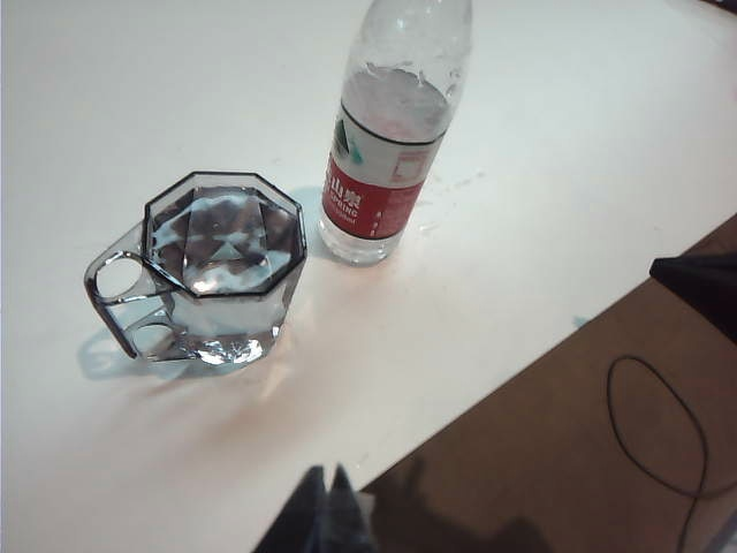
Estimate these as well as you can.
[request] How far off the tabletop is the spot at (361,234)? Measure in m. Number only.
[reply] 0.036
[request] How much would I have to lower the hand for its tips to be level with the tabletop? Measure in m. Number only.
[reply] 0.220
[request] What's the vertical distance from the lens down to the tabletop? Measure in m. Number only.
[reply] 0.320
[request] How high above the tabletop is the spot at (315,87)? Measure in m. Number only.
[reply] 0.000
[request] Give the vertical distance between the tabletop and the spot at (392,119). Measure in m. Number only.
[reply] 0.133
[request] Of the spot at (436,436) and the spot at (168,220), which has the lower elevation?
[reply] spot at (436,436)
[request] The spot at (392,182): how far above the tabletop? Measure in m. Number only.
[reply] 0.090
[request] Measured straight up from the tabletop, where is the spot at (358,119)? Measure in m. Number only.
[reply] 0.124
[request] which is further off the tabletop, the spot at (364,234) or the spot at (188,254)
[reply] spot at (188,254)
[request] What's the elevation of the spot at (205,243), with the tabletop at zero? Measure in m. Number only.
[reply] 0.093
